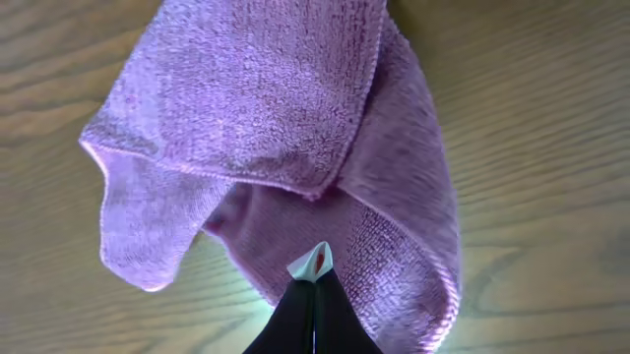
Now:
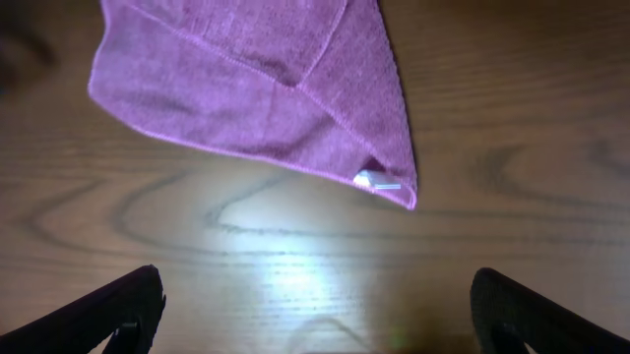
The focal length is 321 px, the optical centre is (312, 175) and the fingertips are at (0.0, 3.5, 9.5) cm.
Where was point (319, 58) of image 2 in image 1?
[353, 138]
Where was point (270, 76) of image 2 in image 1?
[282, 183]
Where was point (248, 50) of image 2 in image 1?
[252, 159]
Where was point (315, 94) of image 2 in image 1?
[355, 187]
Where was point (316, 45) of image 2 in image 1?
[344, 121]
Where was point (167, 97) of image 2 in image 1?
[176, 241]
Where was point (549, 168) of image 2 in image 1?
out of view
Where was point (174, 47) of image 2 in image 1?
[176, 180]
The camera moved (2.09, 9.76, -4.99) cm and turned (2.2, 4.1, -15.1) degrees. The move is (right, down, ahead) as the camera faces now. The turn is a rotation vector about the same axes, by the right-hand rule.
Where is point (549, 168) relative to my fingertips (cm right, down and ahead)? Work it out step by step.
Match in image 1: out of view, so can't triangulate
Depth by eye ≈ 24.1 cm
Right of the camera ≈ 18.1 cm
Down from the camera ≈ -0.5 cm
Offset = (right, down, depth) - fingertips = (18.1, -0.5, 24.1) - (0.0, 3.5, 9.5) = (18.1, -4.0, 14.6) cm
Would the fingertips close on that exact spot? no
